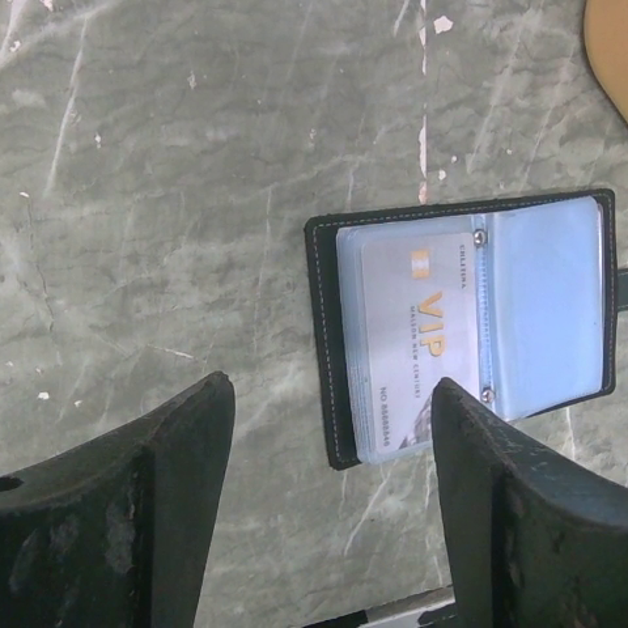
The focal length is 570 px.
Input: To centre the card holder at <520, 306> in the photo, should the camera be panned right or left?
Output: right
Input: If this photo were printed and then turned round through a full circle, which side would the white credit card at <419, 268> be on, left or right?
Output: right
